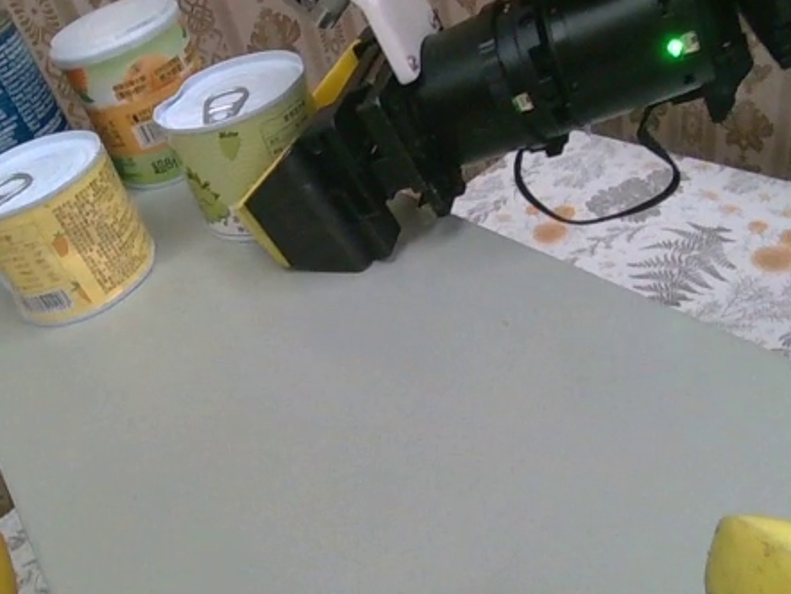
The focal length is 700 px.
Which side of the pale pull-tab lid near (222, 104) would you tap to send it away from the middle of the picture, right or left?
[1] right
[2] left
1
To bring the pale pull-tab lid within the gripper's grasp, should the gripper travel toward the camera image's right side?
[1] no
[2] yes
1
